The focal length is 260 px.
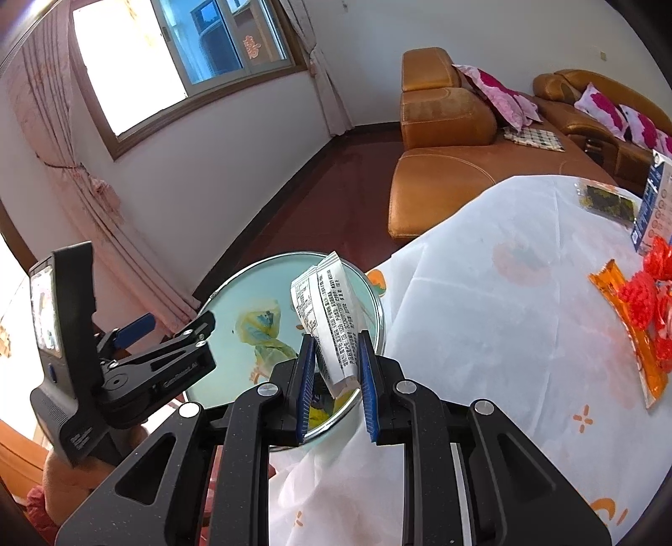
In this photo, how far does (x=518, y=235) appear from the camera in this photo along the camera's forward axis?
0.212m

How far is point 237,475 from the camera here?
1.68 inches

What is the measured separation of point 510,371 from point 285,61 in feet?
8.022

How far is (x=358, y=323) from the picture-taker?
122 millimetres

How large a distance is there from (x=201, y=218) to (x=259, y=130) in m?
0.723

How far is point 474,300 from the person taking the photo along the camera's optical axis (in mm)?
183

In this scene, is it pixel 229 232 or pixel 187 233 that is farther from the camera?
pixel 229 232

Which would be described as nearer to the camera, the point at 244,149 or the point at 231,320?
the point at 231,320

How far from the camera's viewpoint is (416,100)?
2.968 ft

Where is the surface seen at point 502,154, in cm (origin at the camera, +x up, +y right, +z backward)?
(47.4, 66.1, -77.1)

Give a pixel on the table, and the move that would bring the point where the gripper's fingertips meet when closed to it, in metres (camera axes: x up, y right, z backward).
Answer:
(483,294), offset (0.021, 0.121, -0.055)

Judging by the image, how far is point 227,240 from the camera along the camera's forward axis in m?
1.339

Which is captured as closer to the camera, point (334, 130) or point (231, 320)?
point (231, 320)

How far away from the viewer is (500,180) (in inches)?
25.95

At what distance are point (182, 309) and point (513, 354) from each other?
3.602ft

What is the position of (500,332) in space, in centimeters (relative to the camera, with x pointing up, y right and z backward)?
(-4.2, 12.3, -15.9)

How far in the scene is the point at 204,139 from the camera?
108.1 centimetres

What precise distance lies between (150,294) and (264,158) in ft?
3.659
